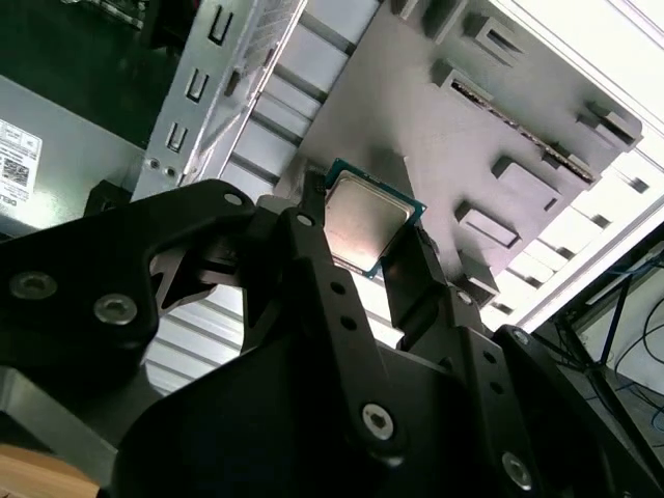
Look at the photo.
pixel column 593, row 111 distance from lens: 295 mm.
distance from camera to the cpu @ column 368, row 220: 151 mm.
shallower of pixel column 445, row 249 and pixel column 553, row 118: Pixel column 553, row 118.
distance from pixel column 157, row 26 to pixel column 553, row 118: 281 mm.
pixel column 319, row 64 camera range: 300 mm.
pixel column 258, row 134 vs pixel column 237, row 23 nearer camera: Pixel column 237, row 23.
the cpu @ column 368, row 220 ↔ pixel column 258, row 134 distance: 208 mm.
